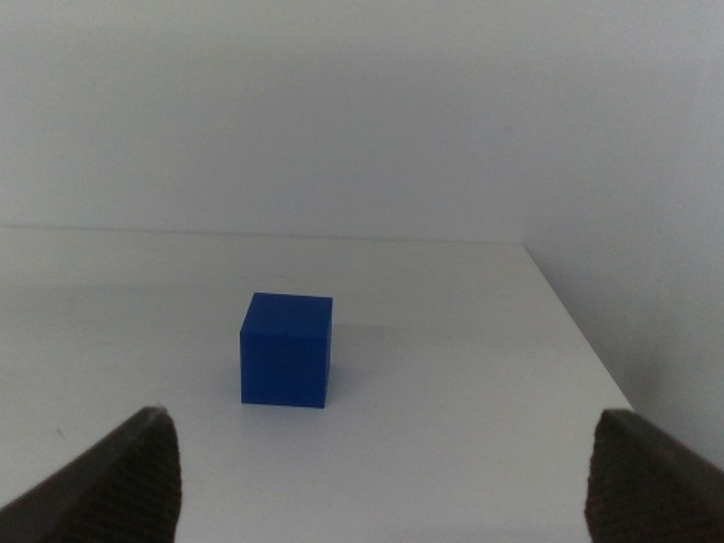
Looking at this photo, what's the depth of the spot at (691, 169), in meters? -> Its depth is about 0.637 meters.
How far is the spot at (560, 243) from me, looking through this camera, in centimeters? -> 68.8 centimeters from the camera.
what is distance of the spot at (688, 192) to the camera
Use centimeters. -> 64.0 centimeters, roughly.
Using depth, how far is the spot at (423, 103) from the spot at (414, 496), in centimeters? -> Just about 37.5 centimeters.
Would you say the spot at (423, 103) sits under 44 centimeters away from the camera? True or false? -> False.
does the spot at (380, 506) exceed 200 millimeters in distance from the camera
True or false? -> True.
